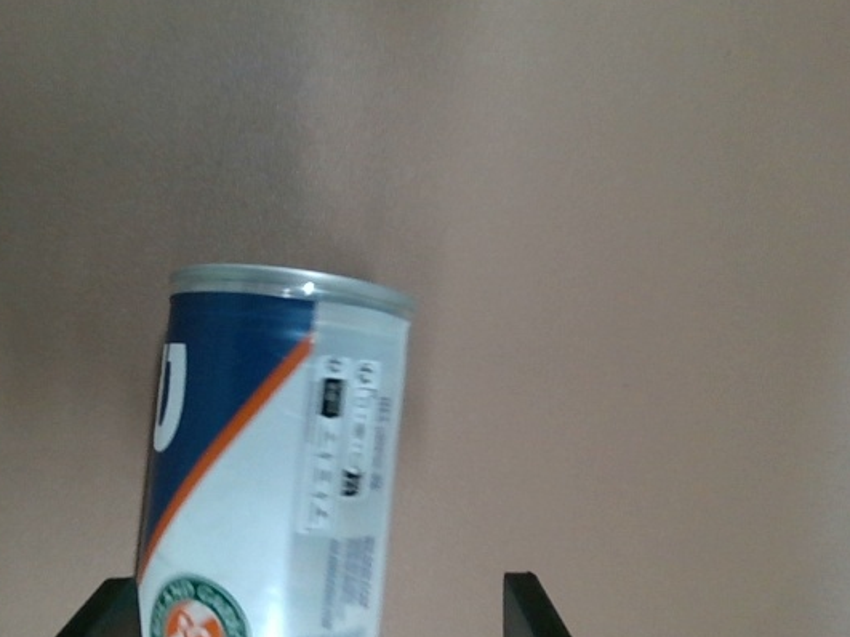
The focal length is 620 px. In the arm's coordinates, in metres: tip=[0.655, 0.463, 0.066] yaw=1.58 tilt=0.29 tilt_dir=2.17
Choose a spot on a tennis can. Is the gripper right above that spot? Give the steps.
Tennis can: at (272, 522)
Where the gripper would land: (323, 591)
Error right in the image ≈ -0.014 m
Error up in the image ≈ 0.020 m
Image right, in the arm's axes = (cos(yaw), sin(yaw)) = (cos(1.58), sin(1.58)) = (-0.009, 1.000)
Image up, in the arm's axes = (-sin(yaw), cos(yaw)) = (-1.000, -0.009)
Move = error right × image right + error up × image up = -0.014 × (-0.009, 1.000) + 0.020 × (-1.000, -0.009) = (-0.020, -0.014) m
New position = tip + move = (0.655, 0.463) + (-0.020, -0.014) = (0.635, 0.449) m
Distance to move = √((-0.020)² + (-0.014)²) = 0.024 m
Lined up (within 0.02 m)? 0.024 ≥ 0.02, so no
